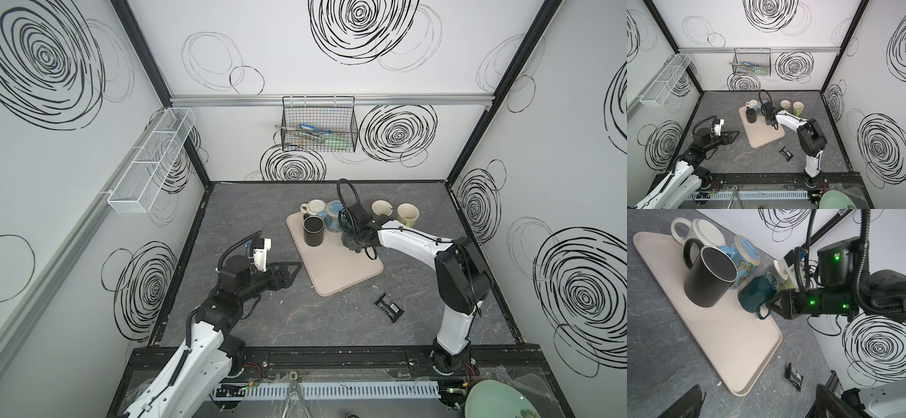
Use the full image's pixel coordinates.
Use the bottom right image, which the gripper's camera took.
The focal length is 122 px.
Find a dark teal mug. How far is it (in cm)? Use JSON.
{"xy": [757, 292], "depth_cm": 34.4}
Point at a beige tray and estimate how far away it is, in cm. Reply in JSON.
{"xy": [727, 341], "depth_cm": 29.7}
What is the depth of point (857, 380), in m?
0.650
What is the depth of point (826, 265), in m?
0.211
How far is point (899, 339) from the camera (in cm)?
54.8
